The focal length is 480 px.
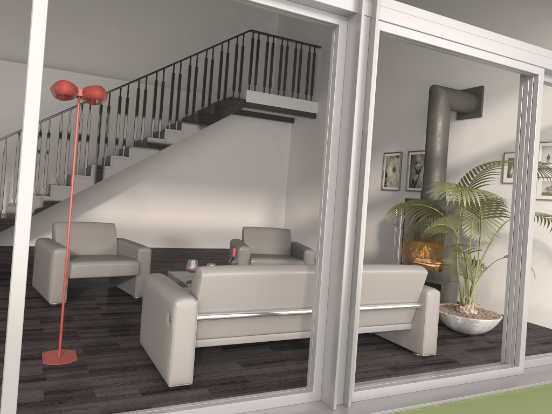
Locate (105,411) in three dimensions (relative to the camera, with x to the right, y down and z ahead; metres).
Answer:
(-0.87, 1.15, 2.45)

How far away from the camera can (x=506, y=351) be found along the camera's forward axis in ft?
11.4

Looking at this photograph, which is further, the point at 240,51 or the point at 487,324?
the point at 240,51

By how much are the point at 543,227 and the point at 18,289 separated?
4.96 metres

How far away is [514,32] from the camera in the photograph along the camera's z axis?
18.1 ft

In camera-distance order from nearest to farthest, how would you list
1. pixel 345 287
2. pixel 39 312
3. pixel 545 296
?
pixel 345 287
pixel 39 312
pixel 545 296

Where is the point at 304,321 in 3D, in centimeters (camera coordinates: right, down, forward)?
(19, 90, 326)

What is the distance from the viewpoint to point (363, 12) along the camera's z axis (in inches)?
104

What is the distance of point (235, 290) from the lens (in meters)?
2.94

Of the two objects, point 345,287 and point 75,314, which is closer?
point 345,287

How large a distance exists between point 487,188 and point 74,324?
4.67 meters

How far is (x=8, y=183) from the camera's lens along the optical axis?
7.81 meters

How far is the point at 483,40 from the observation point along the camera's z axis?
3.14m

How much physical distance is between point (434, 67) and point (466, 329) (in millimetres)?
3734

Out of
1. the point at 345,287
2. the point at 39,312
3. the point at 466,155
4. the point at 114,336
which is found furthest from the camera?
the point at 466,155

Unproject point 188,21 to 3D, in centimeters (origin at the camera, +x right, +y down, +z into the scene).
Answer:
(-185, -355, 1013)

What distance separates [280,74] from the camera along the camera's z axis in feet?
29.3

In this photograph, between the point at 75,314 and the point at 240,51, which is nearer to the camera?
the point at 75,314

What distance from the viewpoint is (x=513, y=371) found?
11.0 ft

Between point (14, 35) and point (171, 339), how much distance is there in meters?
8.09

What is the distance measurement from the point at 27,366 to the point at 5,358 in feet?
3.91

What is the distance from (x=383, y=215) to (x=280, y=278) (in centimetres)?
458

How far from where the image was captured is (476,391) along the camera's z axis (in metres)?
3.03
